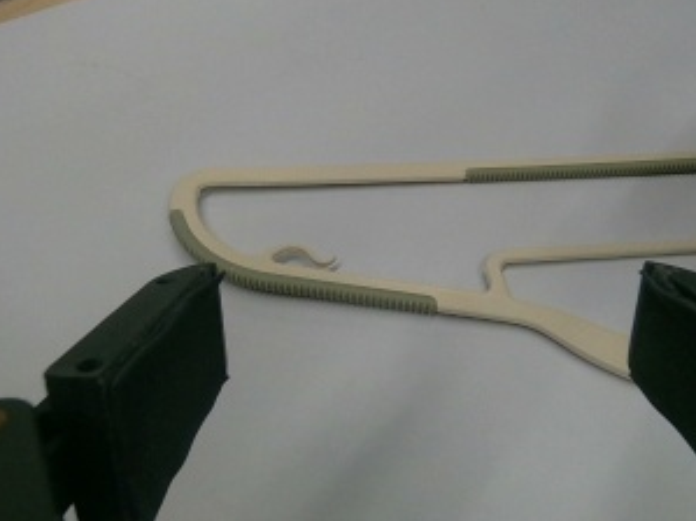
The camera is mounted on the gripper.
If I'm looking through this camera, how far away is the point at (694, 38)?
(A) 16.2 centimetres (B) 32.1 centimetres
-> B
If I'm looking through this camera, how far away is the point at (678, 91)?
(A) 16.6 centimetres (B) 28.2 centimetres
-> B
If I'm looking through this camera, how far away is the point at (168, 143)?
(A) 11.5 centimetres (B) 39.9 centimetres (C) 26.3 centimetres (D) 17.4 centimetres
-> C
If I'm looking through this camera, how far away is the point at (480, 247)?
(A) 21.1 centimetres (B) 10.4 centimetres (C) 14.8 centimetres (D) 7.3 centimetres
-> A
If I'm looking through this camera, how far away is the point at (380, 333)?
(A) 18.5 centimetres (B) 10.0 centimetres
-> A
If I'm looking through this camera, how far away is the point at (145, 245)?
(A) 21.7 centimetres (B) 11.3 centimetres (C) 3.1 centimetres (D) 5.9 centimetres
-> A
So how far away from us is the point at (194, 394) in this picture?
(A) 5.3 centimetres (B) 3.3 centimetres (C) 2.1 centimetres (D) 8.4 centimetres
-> D
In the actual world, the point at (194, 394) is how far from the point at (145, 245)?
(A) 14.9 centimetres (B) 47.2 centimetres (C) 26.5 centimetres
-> A
